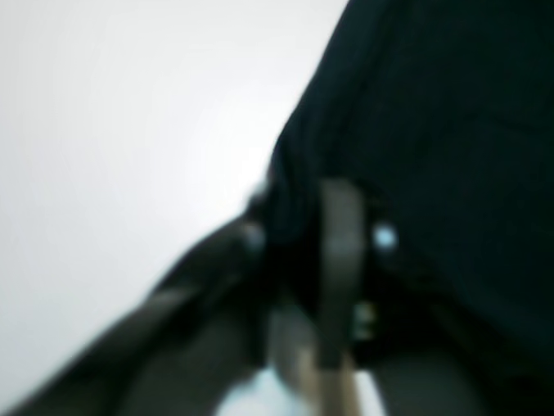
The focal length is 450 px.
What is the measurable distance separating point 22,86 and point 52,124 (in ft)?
0.047

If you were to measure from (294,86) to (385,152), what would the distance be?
3.5 cm

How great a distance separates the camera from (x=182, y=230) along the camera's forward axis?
4.79 inches

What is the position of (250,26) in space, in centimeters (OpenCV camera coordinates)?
(-0.8, -5.7, 14.4)

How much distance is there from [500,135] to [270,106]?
0.259ft

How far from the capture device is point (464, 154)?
145 millimetres

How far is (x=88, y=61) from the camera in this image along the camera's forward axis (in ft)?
0.441

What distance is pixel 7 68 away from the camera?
131 millimetres

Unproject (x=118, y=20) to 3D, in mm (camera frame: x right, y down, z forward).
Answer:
(-47, -56, 139)

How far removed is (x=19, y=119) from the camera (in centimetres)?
12.7

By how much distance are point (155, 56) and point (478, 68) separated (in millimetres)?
107

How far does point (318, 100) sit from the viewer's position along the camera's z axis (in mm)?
139

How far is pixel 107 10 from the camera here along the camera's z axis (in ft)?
0.460

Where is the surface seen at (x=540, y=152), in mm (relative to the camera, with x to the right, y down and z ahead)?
(91, -19, 149)

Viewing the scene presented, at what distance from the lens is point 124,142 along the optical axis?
12.8cm

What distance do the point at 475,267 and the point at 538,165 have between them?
4.4cm

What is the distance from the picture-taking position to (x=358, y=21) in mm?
150

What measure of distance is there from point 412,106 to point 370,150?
2.2 cm
